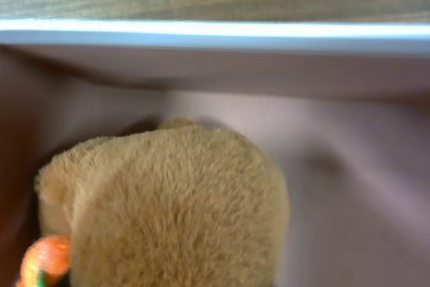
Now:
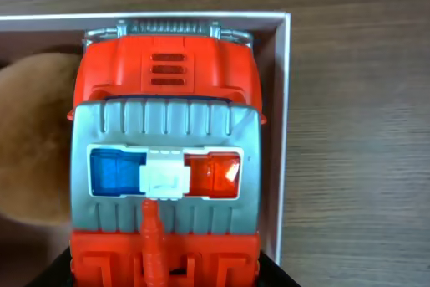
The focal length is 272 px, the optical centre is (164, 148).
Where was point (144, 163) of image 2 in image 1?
out of view
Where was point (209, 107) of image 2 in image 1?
out of view
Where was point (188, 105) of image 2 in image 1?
out of view
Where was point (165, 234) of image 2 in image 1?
out of view
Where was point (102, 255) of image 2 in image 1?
moved
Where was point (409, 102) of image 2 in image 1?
out of view
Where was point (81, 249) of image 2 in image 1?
moved
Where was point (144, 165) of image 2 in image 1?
out of view
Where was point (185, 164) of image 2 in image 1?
out of view
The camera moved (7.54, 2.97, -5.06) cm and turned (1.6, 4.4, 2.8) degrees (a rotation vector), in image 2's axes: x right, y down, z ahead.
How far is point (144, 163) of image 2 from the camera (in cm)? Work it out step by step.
Match in image 1: out of view, so can't triangulate
Estimated depth ≈ 6.2 cm
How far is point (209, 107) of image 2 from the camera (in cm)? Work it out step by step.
Match in image 1: out of view, so can't triangulate
Estimated depth ≈ 6.2 cm
